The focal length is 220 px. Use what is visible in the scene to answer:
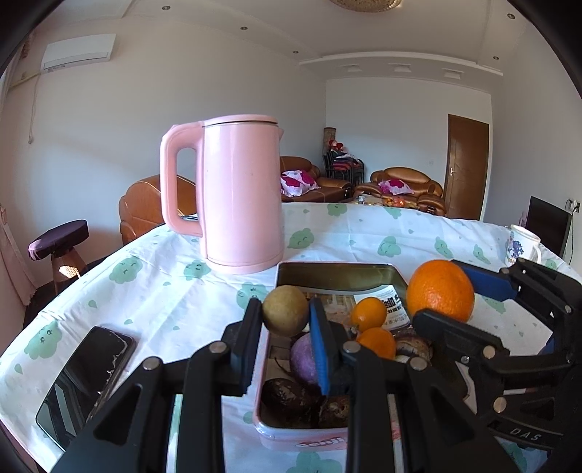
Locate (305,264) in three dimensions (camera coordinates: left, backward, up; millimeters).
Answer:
(-24, -264, -19)

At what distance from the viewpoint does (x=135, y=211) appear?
4.458 ft

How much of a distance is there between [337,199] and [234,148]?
2.991 m

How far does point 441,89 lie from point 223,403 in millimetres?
4925

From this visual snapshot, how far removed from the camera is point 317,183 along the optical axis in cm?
342.0

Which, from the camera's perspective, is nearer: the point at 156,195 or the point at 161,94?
the point at 156,195

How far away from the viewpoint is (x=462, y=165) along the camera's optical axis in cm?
289.5

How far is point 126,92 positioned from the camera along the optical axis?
4.432 ft

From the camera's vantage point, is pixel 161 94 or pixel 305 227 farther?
pixel 161 94

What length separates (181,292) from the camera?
272 mm

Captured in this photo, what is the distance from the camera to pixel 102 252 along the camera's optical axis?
166.2 cm

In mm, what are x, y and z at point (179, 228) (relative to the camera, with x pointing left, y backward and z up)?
(154, -299, 30)

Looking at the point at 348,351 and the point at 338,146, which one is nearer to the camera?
the point at 348,351

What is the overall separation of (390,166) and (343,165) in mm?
978

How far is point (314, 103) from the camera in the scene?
3.722 m

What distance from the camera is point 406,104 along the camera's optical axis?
309.9 centimetres

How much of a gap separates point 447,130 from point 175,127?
453.6 cm

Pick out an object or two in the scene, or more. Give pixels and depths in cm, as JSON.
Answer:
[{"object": "purple root", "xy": [303, 358], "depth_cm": 14.3}, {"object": "tin tray", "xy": [338, 273], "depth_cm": 26.2}, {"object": "pink kettle", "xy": [239, 196], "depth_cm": 29.7}, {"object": "tablecloth", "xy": [163, 291], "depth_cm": 27.3}, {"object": "pink tin", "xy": [301, 433], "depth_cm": 8.7}, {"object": "small brown-yellow fruit", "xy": [286, 309], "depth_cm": 10.6}]
